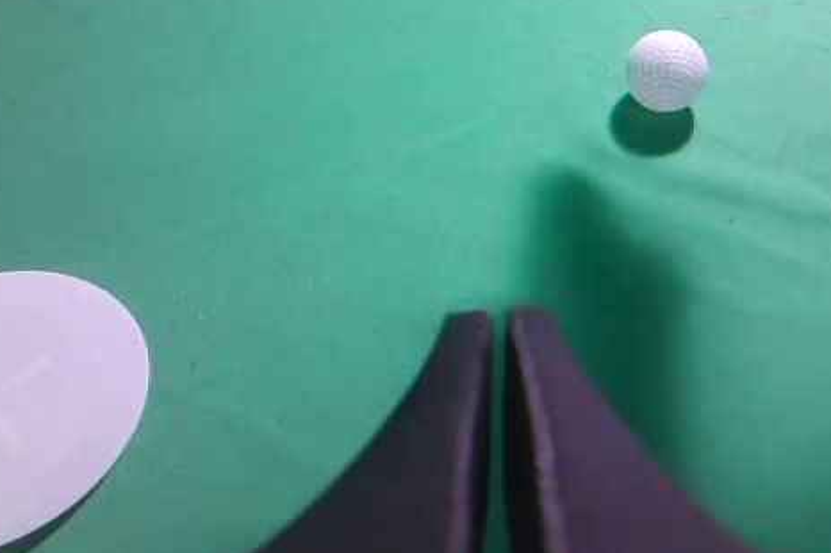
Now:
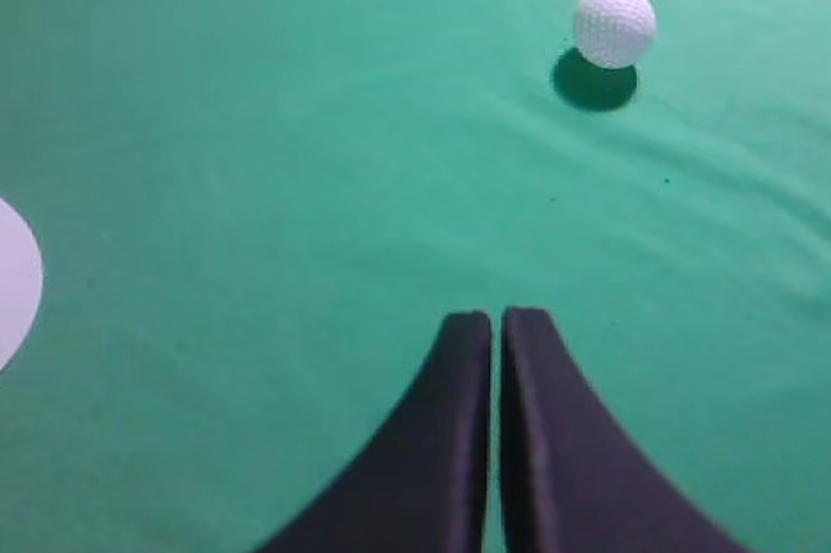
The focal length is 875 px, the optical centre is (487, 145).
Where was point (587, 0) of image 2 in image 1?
[639, 49]
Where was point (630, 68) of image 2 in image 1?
[686, 110]
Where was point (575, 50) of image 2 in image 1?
[629, 96]
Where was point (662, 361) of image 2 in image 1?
[738, 404]
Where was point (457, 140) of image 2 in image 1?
[520, 196]
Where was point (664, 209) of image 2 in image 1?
[728, 250]
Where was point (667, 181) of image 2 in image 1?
[730, 220]
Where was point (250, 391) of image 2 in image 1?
[345, 459]
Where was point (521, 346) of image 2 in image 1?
on the gripper
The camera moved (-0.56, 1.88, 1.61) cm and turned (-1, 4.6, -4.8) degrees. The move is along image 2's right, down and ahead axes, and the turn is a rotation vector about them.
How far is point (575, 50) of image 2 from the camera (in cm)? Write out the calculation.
Same point in image 1: (629, 96)
Lens distortion: small
Corrected for the turn = (629, 96) rotated by (1, -4.6, 4.8) degrees = (562, 90)
Parallax in y = 90 - 50 = 40 px
Pixels from centre = 90 - 145 = -55 px
Depth = (focal length × move down - pixels from centre × move ahead) / parallax = (875 × 1.88 - (-55) × 1.61) / 40 = (1645 - (-88.55)) / 40 = 1733.55 / 40 = 43.3 cm
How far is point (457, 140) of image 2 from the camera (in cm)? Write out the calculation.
Same point in image 1: (520, 196)
Lens distortion: small
Corrected for the turn = (520, 196) rotated by (1, -4.6, 4.8) degrees = (446, 180)
Parallax in y = 180 - 140 = 40 px
Pixels from centre = 180 - 145 = 35 px
Depth = (focal length × move down - pixels from centre × move ahead) / parallax = (875 × 1.88 - 35 × 1.61) / 40 = (1645 - 56.35) / 40 = 1588.65 / 40 = 39.7 cm
